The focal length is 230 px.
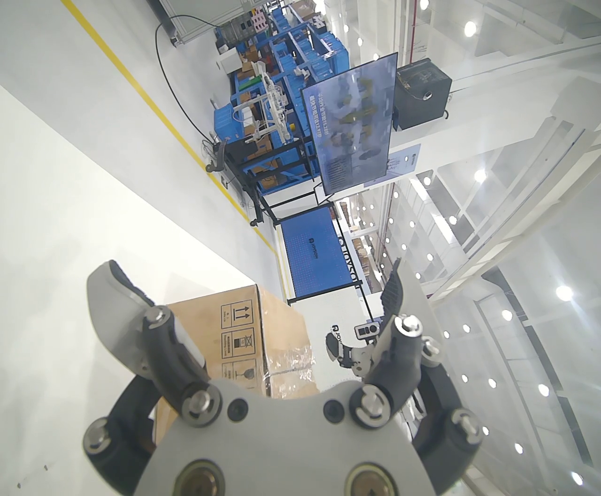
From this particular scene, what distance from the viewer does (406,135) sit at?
318.2 centimetres

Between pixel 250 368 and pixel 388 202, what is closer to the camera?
pixel 250 368

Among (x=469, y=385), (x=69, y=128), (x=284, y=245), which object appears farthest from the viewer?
(x=469, y=385)

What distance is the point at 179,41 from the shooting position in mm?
2211

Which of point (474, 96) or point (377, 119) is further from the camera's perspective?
point (474, 96)

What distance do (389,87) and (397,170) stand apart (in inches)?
72.47

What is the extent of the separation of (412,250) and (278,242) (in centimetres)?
369.8

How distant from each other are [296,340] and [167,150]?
5.766ft

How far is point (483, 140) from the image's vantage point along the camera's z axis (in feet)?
10.44

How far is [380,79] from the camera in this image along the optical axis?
6.008ft

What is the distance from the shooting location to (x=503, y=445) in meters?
4.26

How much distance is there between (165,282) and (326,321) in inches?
120.63

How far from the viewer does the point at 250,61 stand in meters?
3.98

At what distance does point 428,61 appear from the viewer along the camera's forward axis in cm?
293.0

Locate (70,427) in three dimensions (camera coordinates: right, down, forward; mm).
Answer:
(-208, 168, 191)

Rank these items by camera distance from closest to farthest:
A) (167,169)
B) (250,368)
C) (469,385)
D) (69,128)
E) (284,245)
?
(250,368) < (69,128) < (167,169) < (284,245) < (469,385)

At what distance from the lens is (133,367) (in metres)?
0.07

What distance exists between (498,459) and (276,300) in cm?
755.7

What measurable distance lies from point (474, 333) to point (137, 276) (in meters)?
6.83

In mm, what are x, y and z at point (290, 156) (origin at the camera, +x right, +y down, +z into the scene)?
(44, -1178, 2755)

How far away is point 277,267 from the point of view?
363.7cm

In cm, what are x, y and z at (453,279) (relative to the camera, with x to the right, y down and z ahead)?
(369.2, 60.6, 487.3)

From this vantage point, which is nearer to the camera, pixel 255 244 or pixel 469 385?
pixel 255 244
